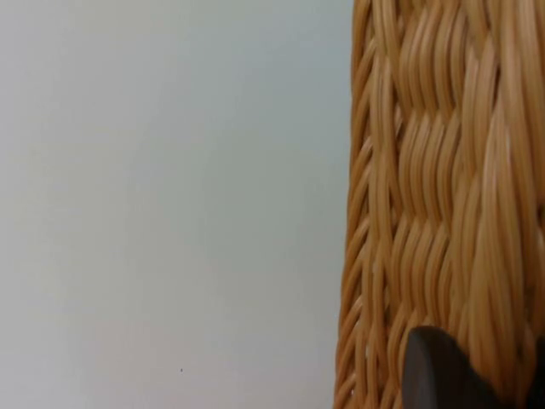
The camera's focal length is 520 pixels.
Operator: What is the distance between the camera and pixel column 220, row 357? Roughly is fine.
Robot: 25 cm
Operator: What is the distance between the camera and pixel column 329, row 256? Roughly is fine.
Robot: 29 cm
Operator: What is the distance between the camera and pixel column 314, row 392? Roughly is fine.
Robot: 27 cm
Operator: What is the distance between the camera and pixel column 91, row 281? Roughly is fine.
Robot: 23 cm
Operator: What is the distance between the camera and pixel column 222, row 169? Roughly is fine.
Robot: 27 cm
Operator: What is the distance between the camera and pixel column 191, row 213? Roughly is fine.
Robot: 25 cm
